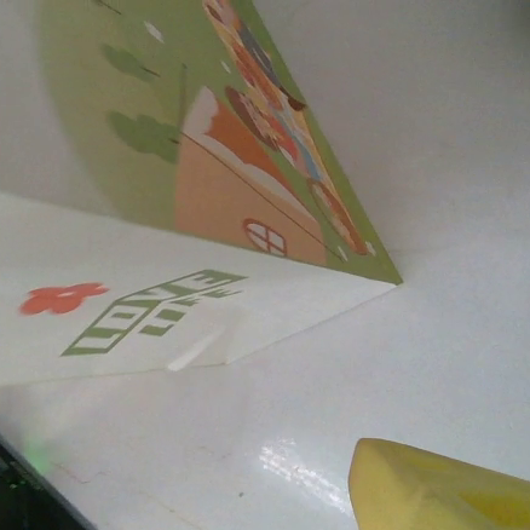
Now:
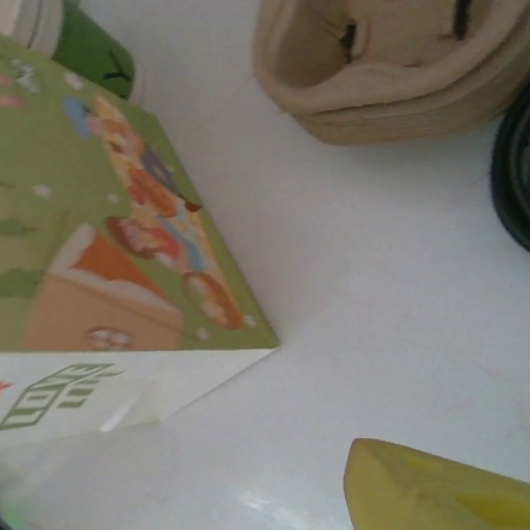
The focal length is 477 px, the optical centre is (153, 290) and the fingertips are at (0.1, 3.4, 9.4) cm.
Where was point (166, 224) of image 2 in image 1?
[278, 116]
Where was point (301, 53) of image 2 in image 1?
out of view
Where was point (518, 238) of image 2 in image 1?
out of view
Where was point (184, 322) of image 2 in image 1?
[323, 236]
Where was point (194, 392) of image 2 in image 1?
[282, 333]
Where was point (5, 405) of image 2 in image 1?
[84, 321]
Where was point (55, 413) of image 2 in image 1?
[132, 339]
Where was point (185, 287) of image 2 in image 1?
[313, 194]
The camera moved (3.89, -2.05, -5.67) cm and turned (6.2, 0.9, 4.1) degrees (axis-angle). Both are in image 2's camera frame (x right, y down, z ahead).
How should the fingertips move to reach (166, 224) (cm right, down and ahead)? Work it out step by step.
Same point in image 1: (278, 116)
Lens distortion: small
Without the rotation = (278, 116) rotated by (-6.2, -0.9, -4.1) degrees = (256, 165)
Parallax in x = 256 − 166 = 90 px
Pixels from centre = 256 − 153 = 103 px
Depth = (focal length × move right − pixels from centre × move ahead) ÷ parallax = (477 × 3.89 − 103 × (-5.67)) ÷ 90 = (1855.53 − (-584.01)) ÷ 90 = 2439.54 ÷ 90 = 27.1 cm
Right of the camera = (x − centre x) × depth ÷ focal length = (166 − 153) × 27.1 ÷ 477 = 0.7 cm
Down from the camera = (y − centre y) × depth ÷ focal length = (224 − 290) × 27.1 ÷ 477 = -3.7 cm
From the fingertips = (right, down, depth) − fingertips = (0.7, -3.7, 27.1) − (0.1, 3.4, 9.4) = (0.6, -7.1, 17.7) cm
Would the fingertips close on that exact spot? no
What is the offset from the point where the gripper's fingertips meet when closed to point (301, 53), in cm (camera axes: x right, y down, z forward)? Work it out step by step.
Same point in image 1: out of view, so can't triangulate
Estimated depth ≈ 21.4 cm
Right of the camera = (x − centre x) × depth ÷ focal length = (301 − 153) × 21.4 ÷ 477 = 6.6 cm
Down from the camera = (y − centre y) × depth ÷ focal length = (53 − 290) × 21.4 ÷ 477 = -10.6 cm
From the fingertips = (right, down, depth) − fingertips = (6.6, -10.6, 21.4) − (0.1, 3.4, 9.4) = (6.5, -14.0, 12.0) cm
Would the fingertips close on that exact spot? no
